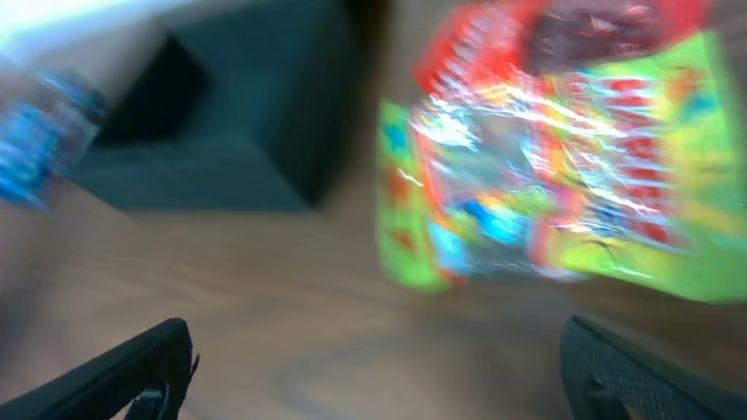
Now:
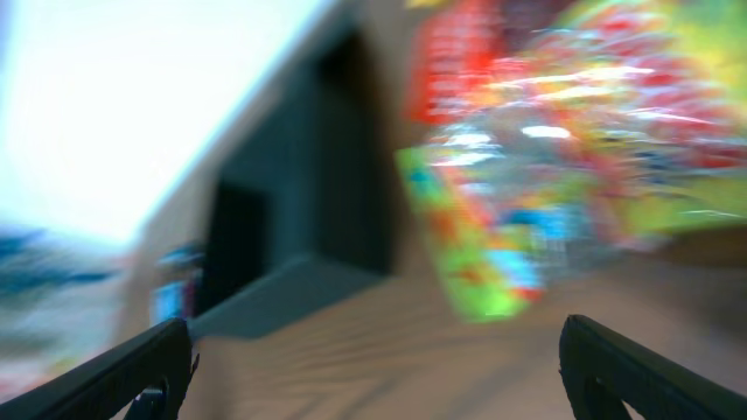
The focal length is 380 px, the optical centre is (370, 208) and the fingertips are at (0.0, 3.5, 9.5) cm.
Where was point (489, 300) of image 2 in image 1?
[417, 269]
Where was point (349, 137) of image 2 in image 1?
[343, 64]
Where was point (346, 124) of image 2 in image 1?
[346, 51]
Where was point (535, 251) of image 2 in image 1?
[473, 243]
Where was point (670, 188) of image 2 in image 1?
[609, 239]
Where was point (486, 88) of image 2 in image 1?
[494, 88]
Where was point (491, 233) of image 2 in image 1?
[441, 212]
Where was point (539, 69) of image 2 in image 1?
[549, 95]
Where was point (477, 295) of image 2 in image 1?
[408, 261]
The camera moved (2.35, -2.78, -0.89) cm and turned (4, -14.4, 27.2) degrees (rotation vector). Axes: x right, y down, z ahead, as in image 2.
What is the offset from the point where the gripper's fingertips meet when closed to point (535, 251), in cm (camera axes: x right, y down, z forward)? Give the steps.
In image 1: (473, 243)
Lens distortion: small
Corrected for the turn = (473, 243) rotated by (-4, 14.4, -27.2) degrees = (595, 193)
Parallax in x = 595 - 535 = 60 px
Pixels from centre = 595 - 370 = 225 px
Depth = (focal length × move right - pixels from centre × move ahead) / parallax = (380 × 2.35 - 225 × (-0.89)) / 60 = (893 - (-200.25)) / 60 = 1093.25 / 60 = 18.2 cm
Right of the camera = (x - centre x) × depth / focal length = (535 - 370) × 18.2 / 380 = 7.9 cm
Down from the camera = (y - centre y) × depth / focal length = (251 - 208) × 18.2 / 380 = 2.1 cm
From the fingertips = (right, down, depth) - fingertips = (7.9, 2.1, 18.2) - (0.0, 3.5, 9.5) = (7.9, -1.4, 8.7) cm
Would closing now pinch that exact spot? no
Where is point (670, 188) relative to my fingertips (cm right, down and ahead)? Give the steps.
In image 1: (609, 239)
Lens distortion: small
Corrected for the turn = (609, 239) rotated by (-4, 14.4, -27.2) degrees = (757, 111)
Parallax in x = 757 - 670 = 87 px
Pixels from centre = 757 - 370 = 387 px
Depth = (focal length × move right - pixels from centre × move ahead) / parallax = (380 × 2.35 - 387 × (-0.89)) / 87 = (893 - (-344.43)) / 87 = 1237.43 / 87 = 14.2 cm
Right of the camera ≈ 11.4 cm
Down from the camera ≈ -0.8 cm
From the fingertips = (right, down, depth) - fingertips = (11.4, -0.8, 14.2) - (0.0, 3.5, 9.5) = (11.4, -4.3, 4.7) cm
Would closing now pinch that exact spot? no
